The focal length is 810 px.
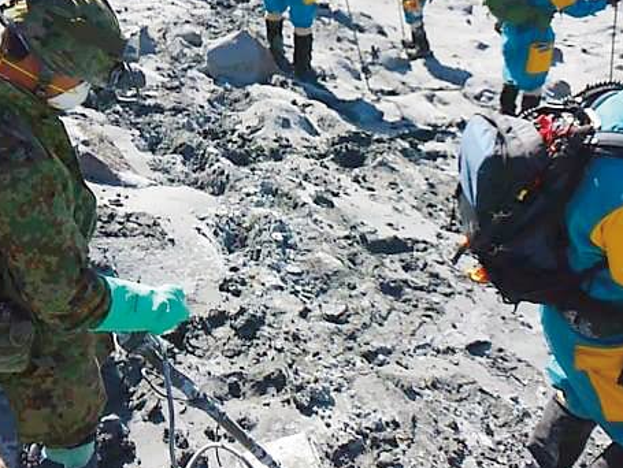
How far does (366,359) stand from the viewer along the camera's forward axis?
15.2ft

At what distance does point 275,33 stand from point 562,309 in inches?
243

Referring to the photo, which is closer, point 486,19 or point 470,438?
point 470,438

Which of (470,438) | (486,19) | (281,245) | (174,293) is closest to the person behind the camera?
(174,293)

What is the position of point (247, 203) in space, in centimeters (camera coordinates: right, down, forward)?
(-46, -23, 588)

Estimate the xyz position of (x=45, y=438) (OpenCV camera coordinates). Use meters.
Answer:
(-0.98, 0.75, 3.09)

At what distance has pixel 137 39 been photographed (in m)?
8.25

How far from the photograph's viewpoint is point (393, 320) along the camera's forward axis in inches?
196

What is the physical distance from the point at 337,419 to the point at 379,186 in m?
2.87

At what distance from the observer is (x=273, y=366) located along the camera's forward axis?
14.5 feet

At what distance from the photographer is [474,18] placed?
11.8 metres

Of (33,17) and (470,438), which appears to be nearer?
(33,17)

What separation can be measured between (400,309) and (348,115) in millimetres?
3323

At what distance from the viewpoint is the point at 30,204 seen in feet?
8.35

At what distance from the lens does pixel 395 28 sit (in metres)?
11.3

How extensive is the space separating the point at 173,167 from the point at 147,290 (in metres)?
3.53

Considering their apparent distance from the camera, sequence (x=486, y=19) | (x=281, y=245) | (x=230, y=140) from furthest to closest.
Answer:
(x=486, y=19), (x=230, y=140), (x=281, y=245)

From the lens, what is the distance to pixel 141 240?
5.17 meters

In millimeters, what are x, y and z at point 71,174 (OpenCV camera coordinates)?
(-855, -215, 2914)

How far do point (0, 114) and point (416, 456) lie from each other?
2536mm

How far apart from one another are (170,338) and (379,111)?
14.1ft

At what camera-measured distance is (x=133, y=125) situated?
697cm

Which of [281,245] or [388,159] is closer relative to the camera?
[281,245]
